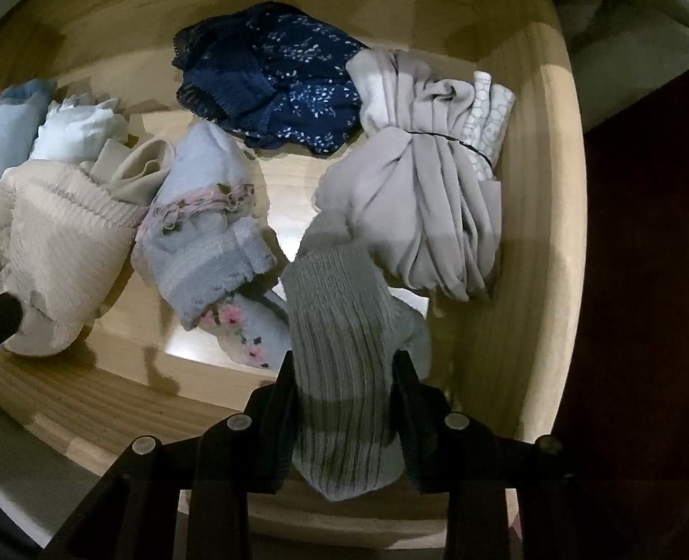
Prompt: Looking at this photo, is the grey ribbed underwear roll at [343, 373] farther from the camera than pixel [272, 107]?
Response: nope

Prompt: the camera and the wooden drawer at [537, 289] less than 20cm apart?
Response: yep

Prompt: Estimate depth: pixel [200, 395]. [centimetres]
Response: It's about 16.0cm away.

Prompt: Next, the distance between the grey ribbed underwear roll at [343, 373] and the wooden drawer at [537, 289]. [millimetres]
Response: Approximately 64mm.

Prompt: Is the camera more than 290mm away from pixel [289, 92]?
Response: nope

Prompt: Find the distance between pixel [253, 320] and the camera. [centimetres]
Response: The depth is 13.7cm.

